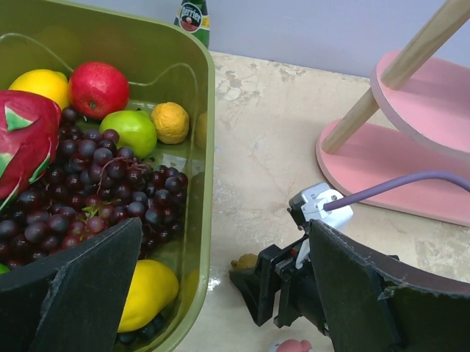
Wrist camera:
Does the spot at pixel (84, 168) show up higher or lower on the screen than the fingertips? In the picture, the spot at pixel (84, 168) appears higher than the fingertips.
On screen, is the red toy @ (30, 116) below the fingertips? No.
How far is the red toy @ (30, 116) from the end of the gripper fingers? I'd put it at 26 centimeters.
